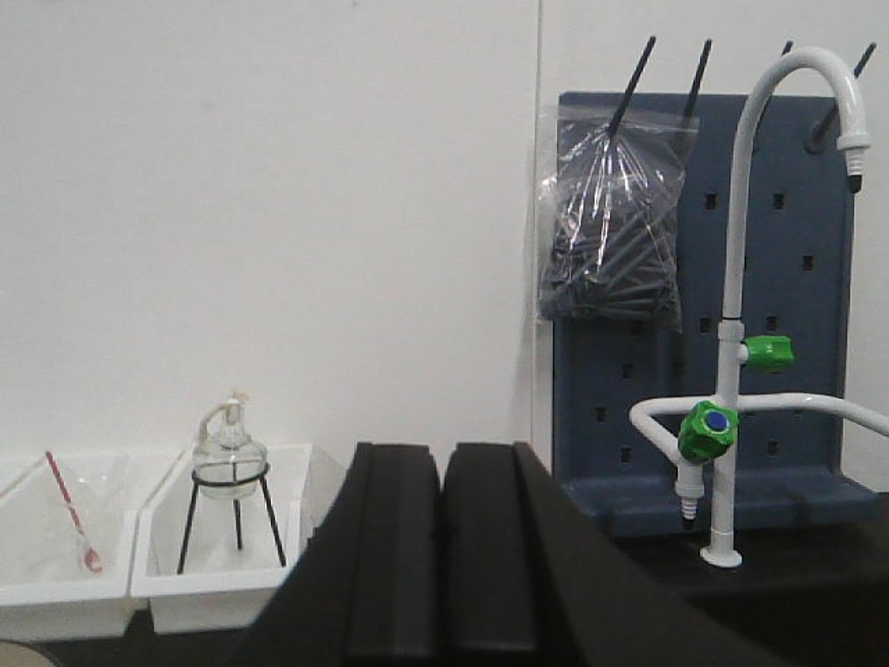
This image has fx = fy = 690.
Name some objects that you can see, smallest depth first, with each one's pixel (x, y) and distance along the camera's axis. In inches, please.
1. white lab faucet: [716, 414], 22.8 in
2. white plastic tray: [46, 591], 25.4 in
3. white plastic tray: [220, 585], 25.8 in
4. red and white stick: [93, 562], 30.7 in
5. clear plastic bag: [77, 537], 30.7 in
6. clear plastic bag: [613, 202], 32.5 in
7. blue drying rack: [799, 259], 35.7 in

